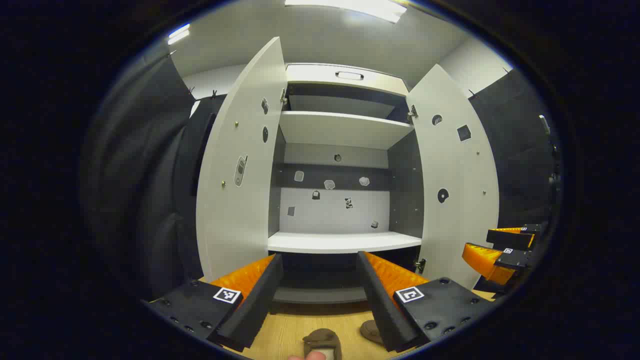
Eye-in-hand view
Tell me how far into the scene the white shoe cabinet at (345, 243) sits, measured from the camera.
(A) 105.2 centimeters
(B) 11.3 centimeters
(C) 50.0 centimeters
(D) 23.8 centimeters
(C)

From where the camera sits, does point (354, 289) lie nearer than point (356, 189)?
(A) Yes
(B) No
(A)

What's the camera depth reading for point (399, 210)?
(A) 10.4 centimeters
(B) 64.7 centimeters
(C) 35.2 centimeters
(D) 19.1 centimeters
(B)

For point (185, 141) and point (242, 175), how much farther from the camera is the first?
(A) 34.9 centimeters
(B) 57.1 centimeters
(B)

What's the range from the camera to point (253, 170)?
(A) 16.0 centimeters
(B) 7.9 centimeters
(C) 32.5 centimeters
(C)

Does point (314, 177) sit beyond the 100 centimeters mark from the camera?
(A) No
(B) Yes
(A)

